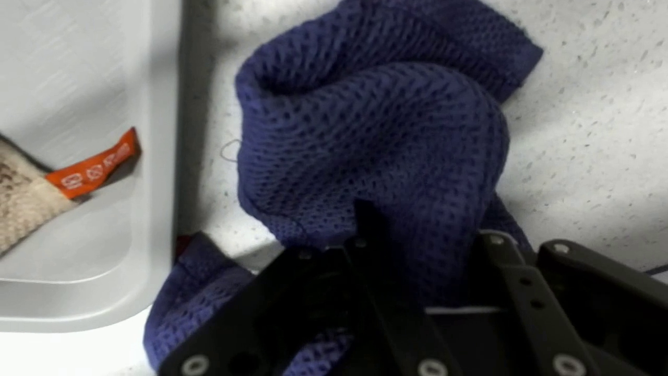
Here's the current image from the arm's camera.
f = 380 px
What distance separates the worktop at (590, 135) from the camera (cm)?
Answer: Roughly 17.9 cm from the viewpoint.
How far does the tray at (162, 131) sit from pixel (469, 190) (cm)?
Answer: I'd say 10.6 cm.
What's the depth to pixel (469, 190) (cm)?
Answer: Approximately 12.5 cm.
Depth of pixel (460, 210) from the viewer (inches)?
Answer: Around 4.9 in.
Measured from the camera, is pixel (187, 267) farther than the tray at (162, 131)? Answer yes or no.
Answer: Yes.
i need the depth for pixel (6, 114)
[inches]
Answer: Its depth is about 5.3 in.
